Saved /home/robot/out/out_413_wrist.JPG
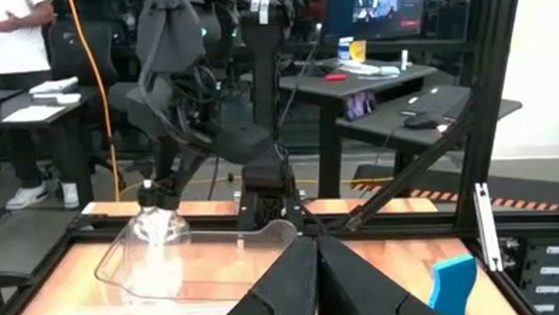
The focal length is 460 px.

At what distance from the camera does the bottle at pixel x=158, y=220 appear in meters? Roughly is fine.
0.6 meters.
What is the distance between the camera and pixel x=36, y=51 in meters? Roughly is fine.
2.3 meters.
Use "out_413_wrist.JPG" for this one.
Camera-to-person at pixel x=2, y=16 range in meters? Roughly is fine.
2.2 meters.
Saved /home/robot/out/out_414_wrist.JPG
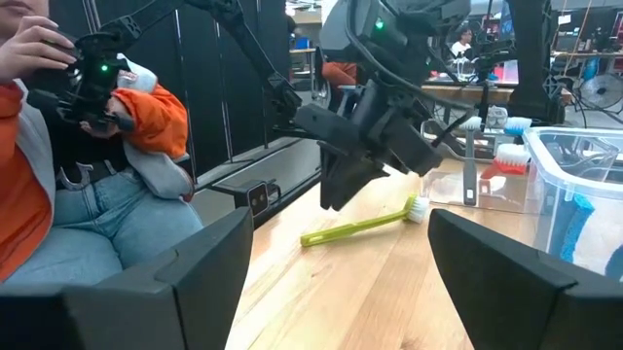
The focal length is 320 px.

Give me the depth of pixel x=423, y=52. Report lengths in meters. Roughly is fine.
0.3 meters.
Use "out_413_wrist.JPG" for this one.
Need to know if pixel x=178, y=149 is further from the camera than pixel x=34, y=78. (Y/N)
N.
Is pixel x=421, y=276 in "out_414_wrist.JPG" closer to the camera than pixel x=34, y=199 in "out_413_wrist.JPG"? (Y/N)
Y.
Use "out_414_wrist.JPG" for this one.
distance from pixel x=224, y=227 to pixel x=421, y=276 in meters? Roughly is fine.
0.3 meters.
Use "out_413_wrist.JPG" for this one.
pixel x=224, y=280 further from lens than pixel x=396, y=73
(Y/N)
N.
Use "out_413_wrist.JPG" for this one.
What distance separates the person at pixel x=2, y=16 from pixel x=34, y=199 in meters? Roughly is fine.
1.0 meters.
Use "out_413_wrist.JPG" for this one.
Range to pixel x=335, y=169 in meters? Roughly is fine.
1.5 meters.
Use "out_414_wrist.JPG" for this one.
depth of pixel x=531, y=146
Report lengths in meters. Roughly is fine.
0.4 meters.
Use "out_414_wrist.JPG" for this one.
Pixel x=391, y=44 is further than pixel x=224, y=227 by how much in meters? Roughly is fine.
0.2 meters.
